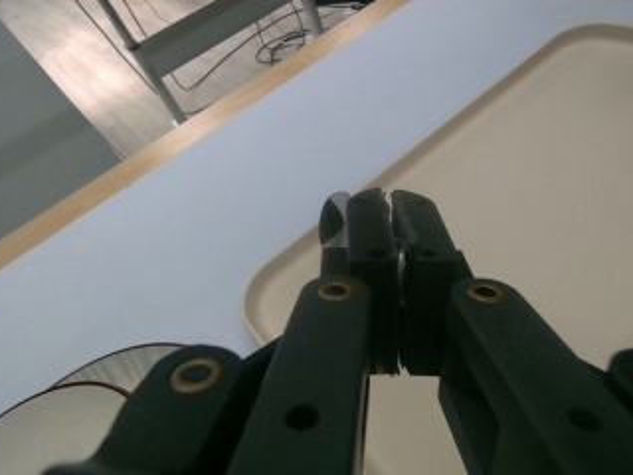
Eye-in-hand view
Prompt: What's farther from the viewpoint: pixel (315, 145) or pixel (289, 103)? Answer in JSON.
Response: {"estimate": "pixel (289, 103)"}

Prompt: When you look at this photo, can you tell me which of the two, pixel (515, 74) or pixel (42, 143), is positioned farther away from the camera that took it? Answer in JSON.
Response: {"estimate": "pixel (42, 143)"}

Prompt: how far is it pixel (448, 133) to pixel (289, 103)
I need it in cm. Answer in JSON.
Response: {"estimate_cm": 19.2}

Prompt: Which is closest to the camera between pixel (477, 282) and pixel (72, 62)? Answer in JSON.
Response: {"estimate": "pixel (477, 282)"}

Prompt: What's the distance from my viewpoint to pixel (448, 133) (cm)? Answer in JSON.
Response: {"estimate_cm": 32.7}

